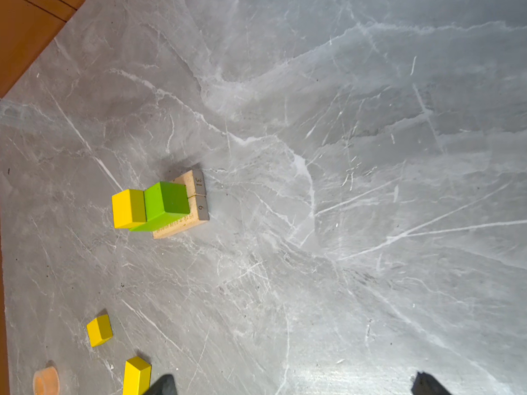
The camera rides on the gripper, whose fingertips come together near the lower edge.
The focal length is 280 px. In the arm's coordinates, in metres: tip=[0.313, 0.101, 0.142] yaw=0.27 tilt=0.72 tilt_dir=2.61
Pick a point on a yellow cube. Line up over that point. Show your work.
Yellow cube: at (129, 200)
Going straight down, the gripper lands at: (384, 305)
Gap right in the image ≈ -0.216 m
Gap up in the image ≈ 0.078 m
Image right, in the arm's axes = (cos(yaw), sin(yaw)) = (cos(0.27), sin(0.27)) = (0.964, 0.267)
Image up, in the arm's axes = (-sin(yaw), cos(yaw)) = (-0.267, 0.964)
Move = gap right × image right + gap up × image up = -0.216 × (0.964, 0.267) + 0.078 × (-0.267, 0.964) = (-0.229, 0.018) m
New position = tip + move = (0.313, 0.101) + (-0.229, 0.018) = (0.084, 0.119) m
Length of the move = √((-0.229)² + 0.018²) = 0.230 m
Lined up before moving (within 0.02 m)? 0.230 ≥ 0.02, so no
